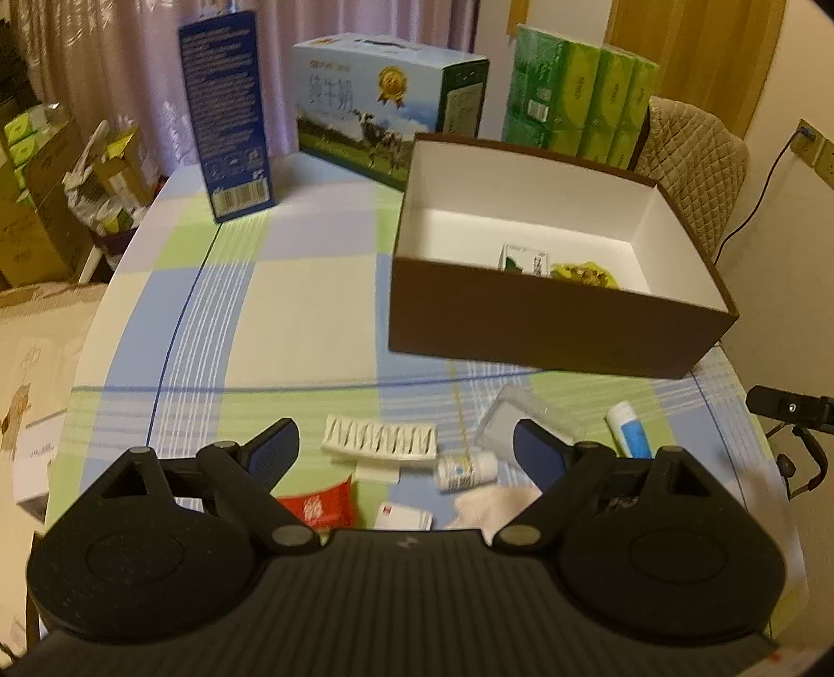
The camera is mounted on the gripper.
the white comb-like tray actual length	81 millimeters
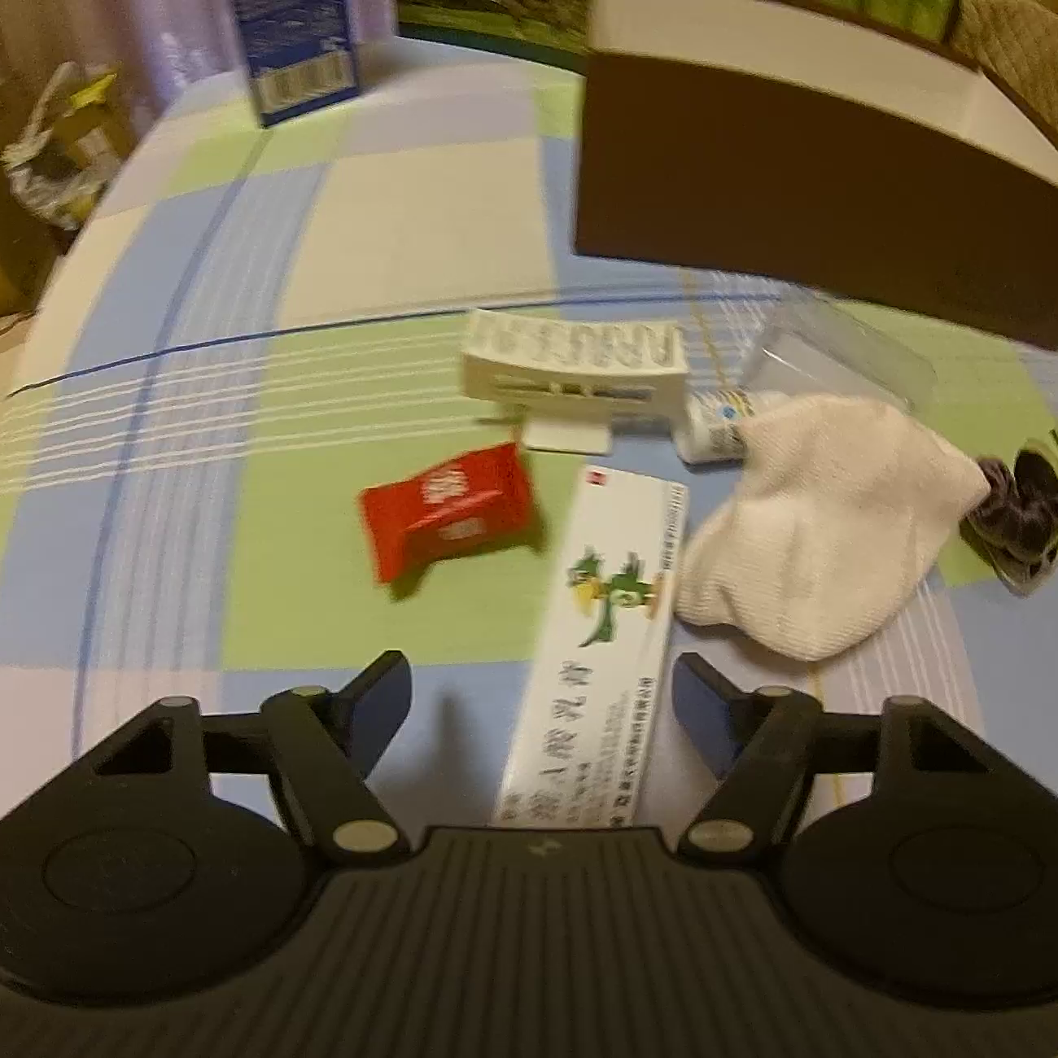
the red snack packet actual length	61 millimeters
